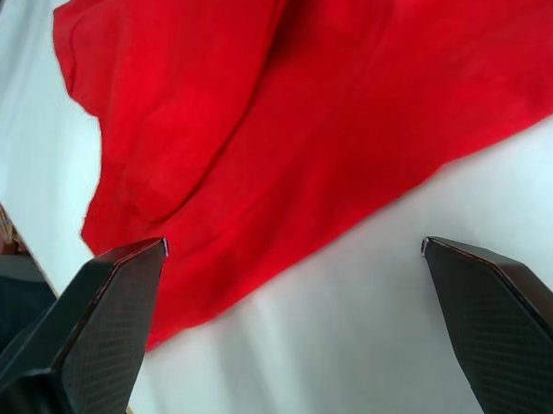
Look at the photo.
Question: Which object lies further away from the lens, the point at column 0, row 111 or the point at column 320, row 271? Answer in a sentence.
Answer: Of the point at column 0, row 111 and the point at column 320, row 271, the one with the larger depth is the point at column 0, row 111.

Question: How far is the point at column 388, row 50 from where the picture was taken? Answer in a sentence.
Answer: The distance from the camera to the point at column 388, row 50 is 3.9 inches.

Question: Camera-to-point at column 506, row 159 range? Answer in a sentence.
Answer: The distance from the camera to the point at column 506, row 159 is 3.6 inches.

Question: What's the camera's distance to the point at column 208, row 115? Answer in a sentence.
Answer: In this image, the depth of the point at column 208, row 115 is roughly 5.3 inches.

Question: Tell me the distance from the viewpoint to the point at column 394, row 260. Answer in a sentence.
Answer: The camera depth at the point at column 394, row 260 is 4.0 inches.

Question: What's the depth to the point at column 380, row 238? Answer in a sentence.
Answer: In camera coordinates, the point at column 380, row 238 has a depth of 4.1 inches.

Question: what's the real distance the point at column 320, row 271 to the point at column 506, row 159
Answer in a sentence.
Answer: The 3D distance between the point at column 320, row 271 and the point at column 506, row 159 comes to 2.3 inches.

